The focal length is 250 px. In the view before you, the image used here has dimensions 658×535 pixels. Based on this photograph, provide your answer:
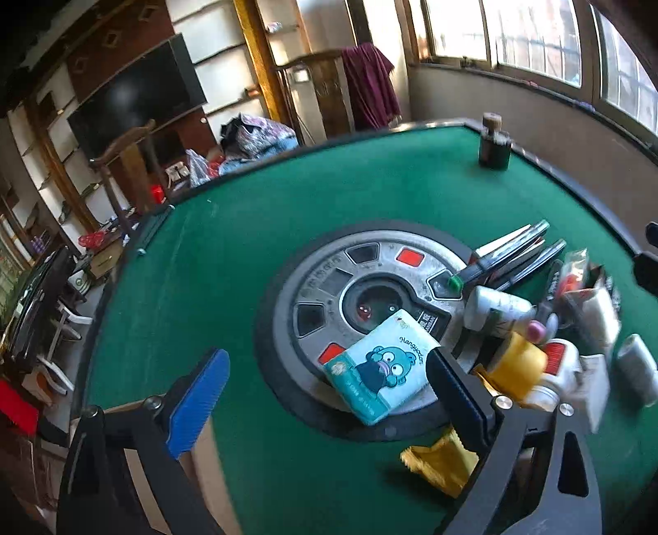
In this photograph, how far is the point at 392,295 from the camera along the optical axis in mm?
218

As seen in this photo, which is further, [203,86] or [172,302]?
[203,86]

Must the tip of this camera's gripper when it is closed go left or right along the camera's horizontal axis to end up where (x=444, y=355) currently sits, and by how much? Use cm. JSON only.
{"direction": "right", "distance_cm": 5.0}

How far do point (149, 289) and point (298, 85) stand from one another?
6.293 feet

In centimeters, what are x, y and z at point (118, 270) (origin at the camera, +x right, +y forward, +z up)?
(-41.0, 36.9, 1.3)

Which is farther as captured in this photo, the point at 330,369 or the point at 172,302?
the point at 172,302

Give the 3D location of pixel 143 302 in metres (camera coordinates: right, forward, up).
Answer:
(-0.263, 0.291, -0.036)

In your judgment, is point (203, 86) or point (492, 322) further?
point (203, 86)

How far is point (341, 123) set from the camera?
3.303 ft

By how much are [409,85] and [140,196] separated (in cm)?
190.1

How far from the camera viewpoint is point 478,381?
77mm

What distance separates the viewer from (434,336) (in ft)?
0.604

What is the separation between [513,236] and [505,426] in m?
0.195

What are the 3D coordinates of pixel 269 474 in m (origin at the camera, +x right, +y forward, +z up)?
(-0.042, 0.138, -0.143)

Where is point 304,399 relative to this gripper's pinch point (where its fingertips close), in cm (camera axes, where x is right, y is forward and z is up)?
(-1.7, 4.3, -5.7)

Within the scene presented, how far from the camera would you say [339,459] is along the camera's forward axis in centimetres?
14.0

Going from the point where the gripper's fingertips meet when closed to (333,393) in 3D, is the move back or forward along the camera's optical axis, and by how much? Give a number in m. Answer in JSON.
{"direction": "forward", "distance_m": 0.043}

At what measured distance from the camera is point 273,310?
0.774 feet

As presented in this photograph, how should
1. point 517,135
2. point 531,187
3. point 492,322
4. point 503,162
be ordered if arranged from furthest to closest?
1. point 517,135
2. point 503,162
3. point 531,187
4. point 492,322

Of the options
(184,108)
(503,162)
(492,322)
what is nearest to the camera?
(492,322)

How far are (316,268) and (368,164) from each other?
238 millimetres

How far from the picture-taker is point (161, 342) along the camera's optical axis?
0.237 meters

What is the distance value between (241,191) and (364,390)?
16.16 inches

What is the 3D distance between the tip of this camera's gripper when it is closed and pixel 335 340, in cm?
7.3

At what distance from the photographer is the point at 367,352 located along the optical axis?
16.4 cm

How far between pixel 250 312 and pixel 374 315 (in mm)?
120

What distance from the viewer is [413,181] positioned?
336 millimetres
